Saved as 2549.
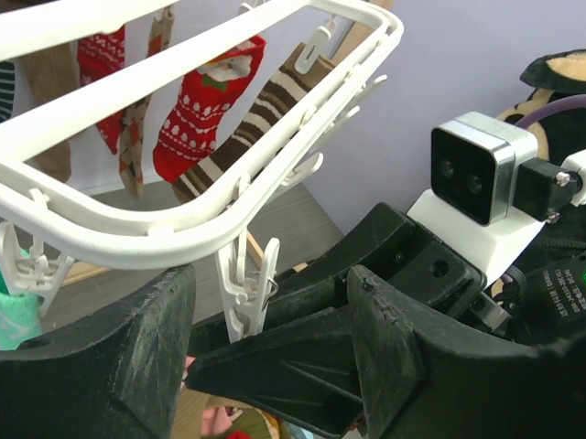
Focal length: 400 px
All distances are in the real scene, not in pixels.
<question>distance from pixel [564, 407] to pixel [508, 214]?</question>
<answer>0.161 m.</answer>
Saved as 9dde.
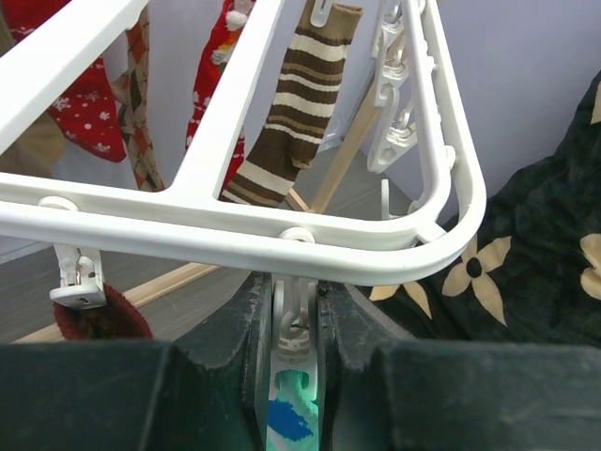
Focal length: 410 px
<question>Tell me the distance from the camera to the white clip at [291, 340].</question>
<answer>0.130 m.</answer>
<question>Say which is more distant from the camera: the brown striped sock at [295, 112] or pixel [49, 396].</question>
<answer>The brown striped sock at [295, 112].</answer>
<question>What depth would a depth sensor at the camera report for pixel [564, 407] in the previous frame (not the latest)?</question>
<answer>0.042 m.</answer>
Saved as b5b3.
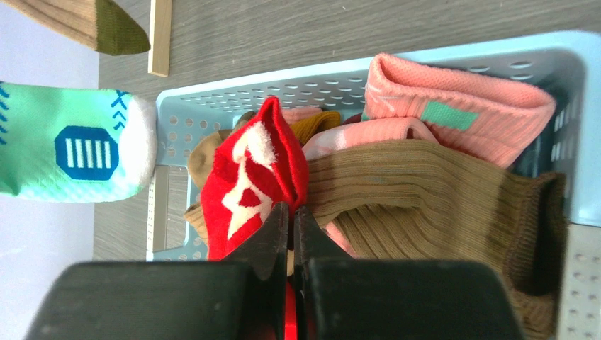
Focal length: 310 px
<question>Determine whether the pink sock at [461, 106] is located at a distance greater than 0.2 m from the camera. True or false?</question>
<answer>False.</answer>
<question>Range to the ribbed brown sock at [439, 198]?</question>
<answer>0.136 m.</answer>
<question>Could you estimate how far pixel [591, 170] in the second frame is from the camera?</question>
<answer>0.512 m.</answer>
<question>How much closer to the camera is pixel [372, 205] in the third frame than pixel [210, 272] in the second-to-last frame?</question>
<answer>0.502 m.</answer>
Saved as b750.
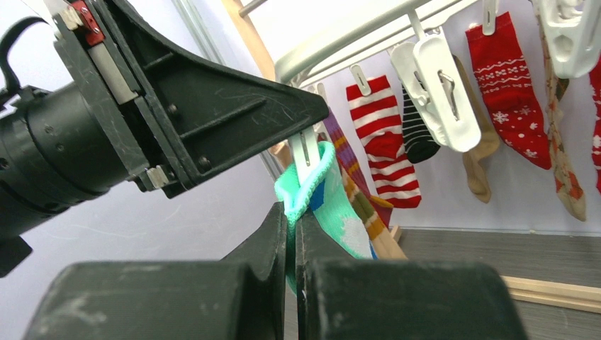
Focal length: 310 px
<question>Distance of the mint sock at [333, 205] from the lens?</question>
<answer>0.149 m.</answer>
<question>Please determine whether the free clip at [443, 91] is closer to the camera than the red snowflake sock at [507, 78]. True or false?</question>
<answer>True.</answer>
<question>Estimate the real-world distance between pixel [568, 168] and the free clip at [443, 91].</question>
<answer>0.415 m.</answer>
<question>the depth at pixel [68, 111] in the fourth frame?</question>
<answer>0.143 m.</answer>
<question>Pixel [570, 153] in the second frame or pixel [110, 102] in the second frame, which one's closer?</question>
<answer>Pixel [110, 102] in the second frame.</answer>
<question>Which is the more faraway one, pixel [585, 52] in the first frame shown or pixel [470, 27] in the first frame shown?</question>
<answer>Pixel [470, 27] in the first frame shown.</answer>
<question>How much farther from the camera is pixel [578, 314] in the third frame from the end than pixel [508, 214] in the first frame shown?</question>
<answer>0.338 m.</answer>
